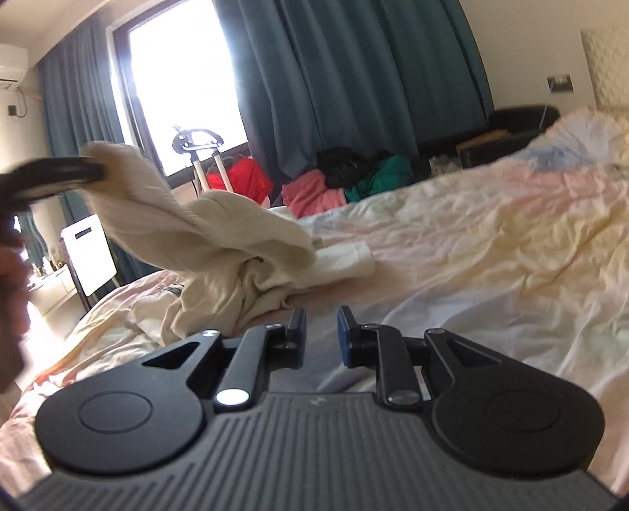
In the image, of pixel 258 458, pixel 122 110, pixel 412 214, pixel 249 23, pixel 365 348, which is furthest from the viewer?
pixel 122 110

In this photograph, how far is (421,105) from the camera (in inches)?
61.34

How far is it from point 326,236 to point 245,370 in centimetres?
53.0

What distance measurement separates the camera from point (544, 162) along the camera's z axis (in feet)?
1.95

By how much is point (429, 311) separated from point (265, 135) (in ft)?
4.85

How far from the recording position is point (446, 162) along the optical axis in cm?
142.5

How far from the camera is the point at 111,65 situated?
1343mm

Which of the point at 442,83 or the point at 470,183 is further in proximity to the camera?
the point at 442,83

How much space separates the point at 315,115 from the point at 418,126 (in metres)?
0.62

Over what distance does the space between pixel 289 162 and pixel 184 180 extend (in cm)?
69.4

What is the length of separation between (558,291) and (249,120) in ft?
5.22

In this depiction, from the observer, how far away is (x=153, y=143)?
65.45 inches

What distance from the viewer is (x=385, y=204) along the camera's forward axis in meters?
0.65

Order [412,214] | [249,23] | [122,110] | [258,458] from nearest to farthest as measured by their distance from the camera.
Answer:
[258,458]
[412,214]
[249,23]
[122,110]

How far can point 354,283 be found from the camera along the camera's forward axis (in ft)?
1.32

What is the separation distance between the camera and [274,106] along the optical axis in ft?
4.88

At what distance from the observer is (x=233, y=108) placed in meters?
1.60

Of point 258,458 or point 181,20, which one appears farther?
point 181,20

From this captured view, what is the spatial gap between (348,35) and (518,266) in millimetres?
1630

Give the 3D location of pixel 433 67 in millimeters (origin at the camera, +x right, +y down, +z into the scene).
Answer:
(701, -1109, 1473)

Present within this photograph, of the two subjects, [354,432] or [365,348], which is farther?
[365,348]

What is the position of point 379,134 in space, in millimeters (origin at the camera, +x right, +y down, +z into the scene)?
(342, -643, 1586)

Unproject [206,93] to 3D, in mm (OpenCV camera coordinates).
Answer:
(-720, -959, 1568)
